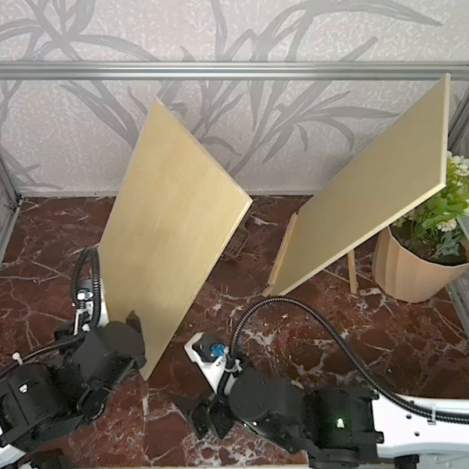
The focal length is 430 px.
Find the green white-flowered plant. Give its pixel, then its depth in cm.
(435, 229), 94.2 cm
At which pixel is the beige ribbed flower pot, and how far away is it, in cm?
(402, 273), 92.4 cm
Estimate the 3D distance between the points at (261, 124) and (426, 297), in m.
0.580
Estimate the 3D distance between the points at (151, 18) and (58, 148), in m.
0.435
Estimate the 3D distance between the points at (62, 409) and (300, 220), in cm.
75.7
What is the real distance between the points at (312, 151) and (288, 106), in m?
0.165
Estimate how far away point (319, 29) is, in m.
0.917
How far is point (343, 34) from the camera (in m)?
0.926
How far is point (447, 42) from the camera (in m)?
0.935
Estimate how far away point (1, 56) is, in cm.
95.0
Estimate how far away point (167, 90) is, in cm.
102.3
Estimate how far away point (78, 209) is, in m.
1.201
